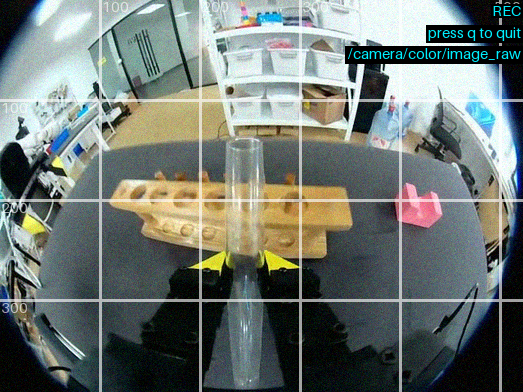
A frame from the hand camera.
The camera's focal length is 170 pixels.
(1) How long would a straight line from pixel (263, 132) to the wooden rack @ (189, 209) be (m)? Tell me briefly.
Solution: Straight-line distance, pixel (263, 132) to the wooden rack @ (189, 209): 1.542 meters.
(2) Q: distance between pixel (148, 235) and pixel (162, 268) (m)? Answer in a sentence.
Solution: Pixel (162, 268) lies at a distance from pixel (148, 235) of about 0.051 meters.
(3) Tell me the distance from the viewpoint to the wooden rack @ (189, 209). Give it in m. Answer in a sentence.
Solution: Relative to the camera, the wooden rack @ (189, 209) sits at a depth of 0.132 meters.
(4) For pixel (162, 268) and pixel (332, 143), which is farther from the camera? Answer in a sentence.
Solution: Seen from the camera, of pixel (162, 268) and pixel (332, 143) the further one is pixel (332, 143).
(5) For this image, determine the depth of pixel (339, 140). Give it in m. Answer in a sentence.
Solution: The estimated depth of pixel (339, 140) from the camera is 1.437 meters.
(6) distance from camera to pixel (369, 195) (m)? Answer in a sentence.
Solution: Seen from the camera, pixel (369, 195) lies at a depth of 0.215 meters.
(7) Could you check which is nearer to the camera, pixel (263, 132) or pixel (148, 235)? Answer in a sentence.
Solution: Comparing pixel (263, 132) with pixel (148, 235), the nearer to the camera is pixel (148, 235).
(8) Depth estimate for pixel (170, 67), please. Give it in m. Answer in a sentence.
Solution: Measured from the camera, pixel (170, 67) is 2.465 meters away.
